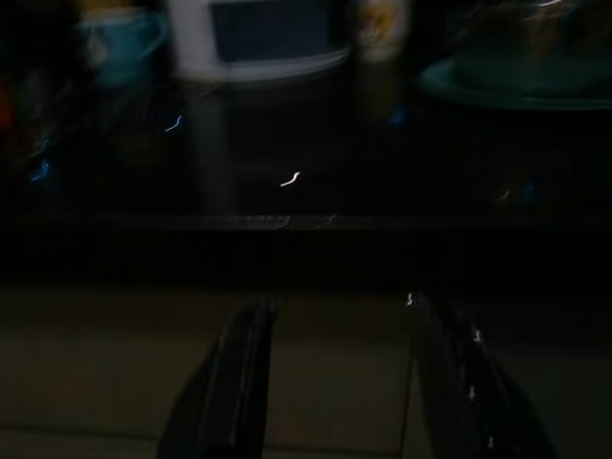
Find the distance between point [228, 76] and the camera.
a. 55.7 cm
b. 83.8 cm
a

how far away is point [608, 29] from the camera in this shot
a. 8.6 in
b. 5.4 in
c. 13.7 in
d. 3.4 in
c

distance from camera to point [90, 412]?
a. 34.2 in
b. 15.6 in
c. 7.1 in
b

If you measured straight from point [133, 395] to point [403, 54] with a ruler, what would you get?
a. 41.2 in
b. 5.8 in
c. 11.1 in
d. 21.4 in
d

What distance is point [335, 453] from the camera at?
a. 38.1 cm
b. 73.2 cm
a

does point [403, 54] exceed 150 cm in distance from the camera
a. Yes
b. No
b

